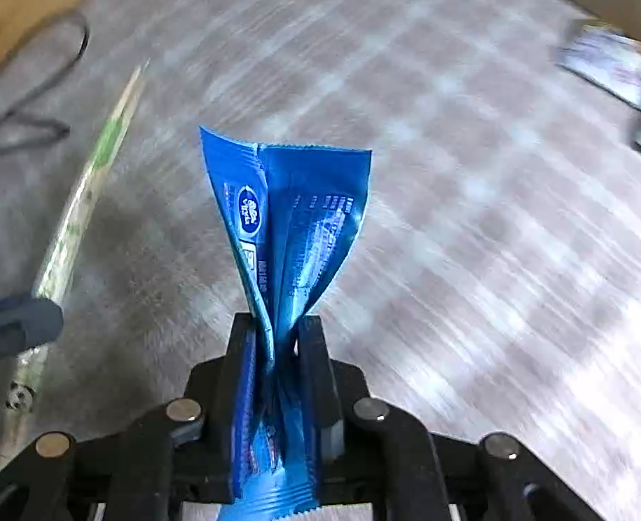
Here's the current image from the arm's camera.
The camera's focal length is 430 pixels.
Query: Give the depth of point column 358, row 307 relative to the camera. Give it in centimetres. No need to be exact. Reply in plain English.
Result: Estimated at 17 cm.
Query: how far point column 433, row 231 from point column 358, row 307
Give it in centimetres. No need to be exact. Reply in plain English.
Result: Looks like 4 cm.
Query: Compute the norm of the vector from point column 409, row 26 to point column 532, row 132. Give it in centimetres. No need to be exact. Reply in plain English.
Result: They're about 9 cm apart.
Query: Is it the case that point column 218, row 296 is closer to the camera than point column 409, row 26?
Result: Yes
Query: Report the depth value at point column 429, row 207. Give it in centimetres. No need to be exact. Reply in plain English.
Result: It's 18 cm away.
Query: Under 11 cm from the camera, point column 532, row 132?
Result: No
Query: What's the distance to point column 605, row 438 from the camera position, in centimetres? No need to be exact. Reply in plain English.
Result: 14 cm or so.
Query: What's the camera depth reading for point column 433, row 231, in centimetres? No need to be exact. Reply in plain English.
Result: Maybe 18 cm.
